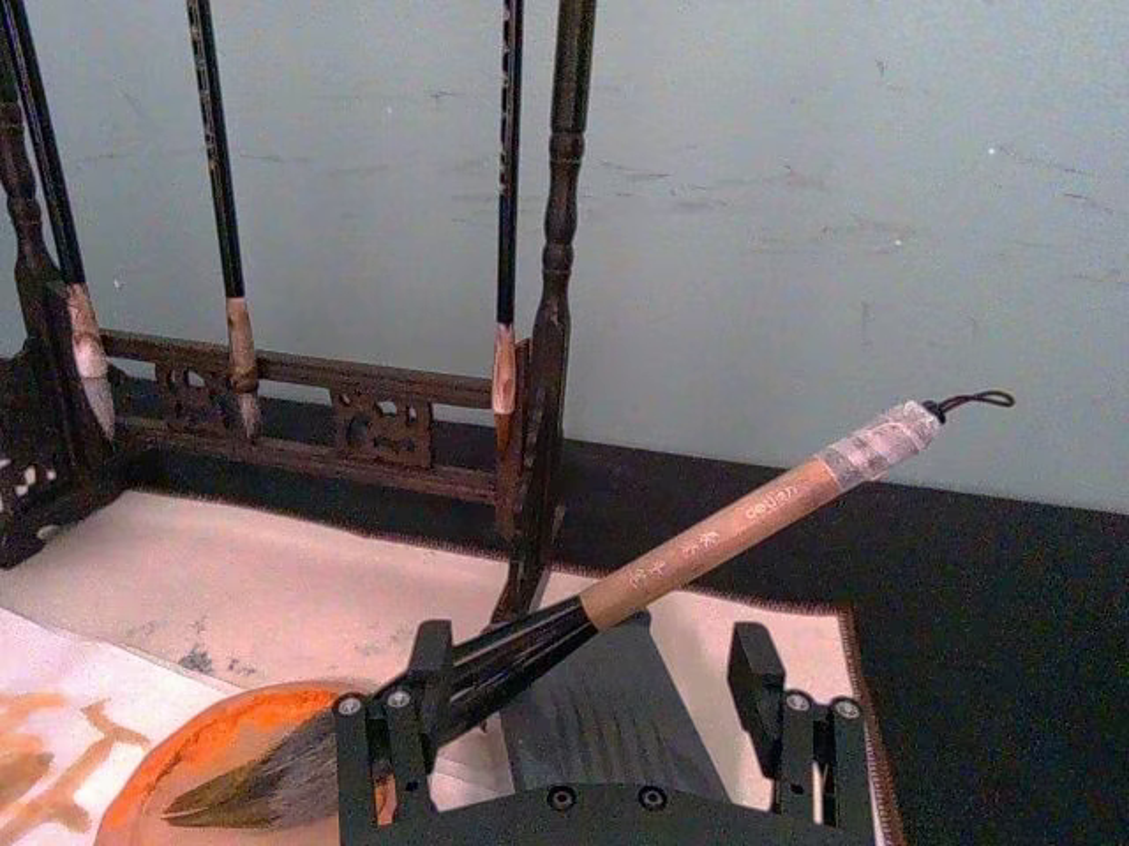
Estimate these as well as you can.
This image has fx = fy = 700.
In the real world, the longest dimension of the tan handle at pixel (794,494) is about 0.081 m.
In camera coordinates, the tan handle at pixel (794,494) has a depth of 0.198 m.
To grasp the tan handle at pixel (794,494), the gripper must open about 0.013 m.
